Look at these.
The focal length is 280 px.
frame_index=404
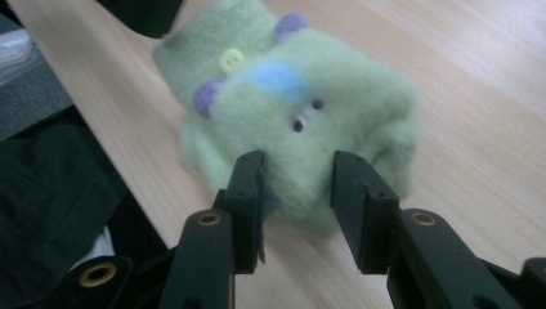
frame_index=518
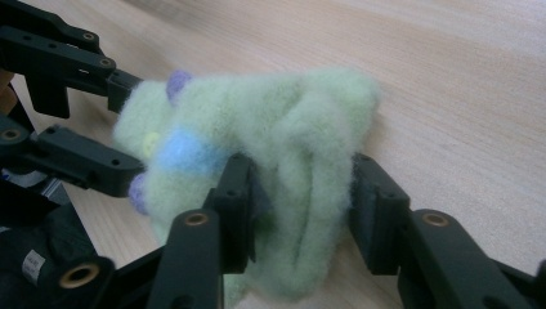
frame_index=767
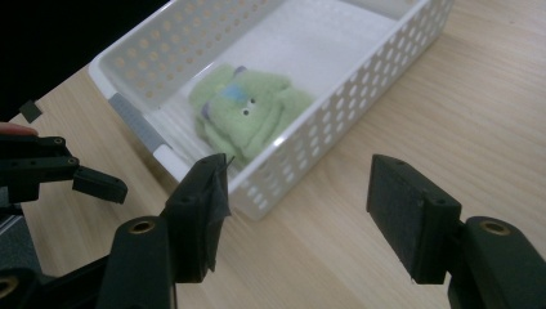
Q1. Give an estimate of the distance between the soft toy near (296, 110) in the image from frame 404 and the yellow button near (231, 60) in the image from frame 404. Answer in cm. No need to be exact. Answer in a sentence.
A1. Going straight from the soft toy near (296, 110) in the image from frame 404 to the yellow button near (231, 60) in the image from frame 404 covers 3cm.

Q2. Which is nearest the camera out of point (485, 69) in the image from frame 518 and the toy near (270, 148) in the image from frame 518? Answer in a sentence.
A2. The nearer to the camera, of point (485, 69) in the image from frame 518 and the toy near (270, 148) in the image from frame 518, is the toy near (270, 148) in the image from frame 518.

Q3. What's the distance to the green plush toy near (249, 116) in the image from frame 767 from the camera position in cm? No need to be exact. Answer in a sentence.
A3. From the lens, the green plush toy near (249, 116) in the image from frame 767 is about 28cm away.

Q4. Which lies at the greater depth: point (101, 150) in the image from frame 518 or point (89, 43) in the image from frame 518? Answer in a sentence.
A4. Between point (101, 150) in the image from frame 518 and point (89, 43) in the image from frame 518, the one lying at greater depth is point (89, 43) in the image from frame 518.

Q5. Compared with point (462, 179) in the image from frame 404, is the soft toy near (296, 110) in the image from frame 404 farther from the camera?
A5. No

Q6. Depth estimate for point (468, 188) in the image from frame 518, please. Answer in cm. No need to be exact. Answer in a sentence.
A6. In camera coordinates, point (468, 188) in the image from frame 518 has a depth of 10cm.

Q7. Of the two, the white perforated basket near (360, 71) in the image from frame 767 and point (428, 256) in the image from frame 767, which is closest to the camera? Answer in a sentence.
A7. Measured from the camera, the closer of the white perforated basket near (360, 71) in the image from frame 767 and point (428, 256) in the image from frame 767 is point (428, 256) in the image from frame 767.

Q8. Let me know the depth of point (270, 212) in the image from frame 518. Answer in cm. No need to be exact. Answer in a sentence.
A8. The camera sees point (270, 212) in the image from frame 518 at a depth of 9cm.

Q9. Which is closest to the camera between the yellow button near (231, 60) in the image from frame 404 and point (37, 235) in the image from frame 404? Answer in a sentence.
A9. Of the two, the yellow button near (231, 60) in the image from frame 404 and point (37, 235) in the image from frame 404, the one nearest the camera is the yellow button near (231, 60) in the image from frame 404.

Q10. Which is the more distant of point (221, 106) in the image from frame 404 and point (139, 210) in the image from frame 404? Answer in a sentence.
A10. Comparing how far point (221, 106) in the image from frame 404 and point (139, 210) in the image from frame 404 are from the camera, the farther is point (139, 210) in the image from frame 404.

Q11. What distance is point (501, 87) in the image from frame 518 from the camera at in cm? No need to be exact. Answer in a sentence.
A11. The camera depth at point (501, 87) in the image from frame 518 is 11cm.

